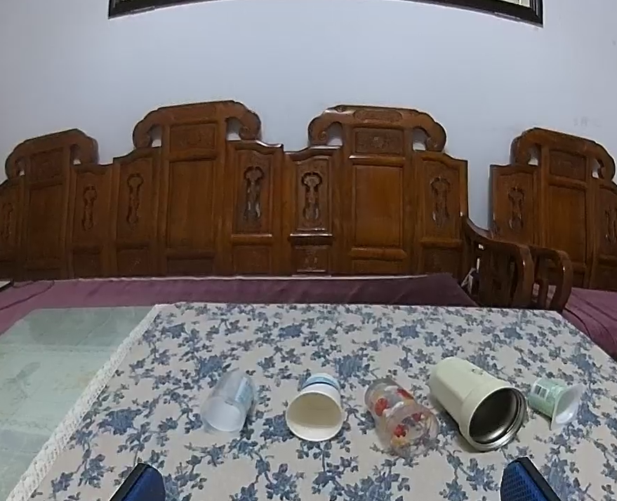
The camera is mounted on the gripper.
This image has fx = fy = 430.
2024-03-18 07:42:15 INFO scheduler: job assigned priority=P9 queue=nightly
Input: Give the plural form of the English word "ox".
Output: Oxen
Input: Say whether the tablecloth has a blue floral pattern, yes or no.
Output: Yes, it does.
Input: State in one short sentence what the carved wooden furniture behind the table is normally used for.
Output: It is normally used for sitting on.
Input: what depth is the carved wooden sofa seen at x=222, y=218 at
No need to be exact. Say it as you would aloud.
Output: One hundred sixty-four centimetres
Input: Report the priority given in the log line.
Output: P9
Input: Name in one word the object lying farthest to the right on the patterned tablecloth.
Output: Cup
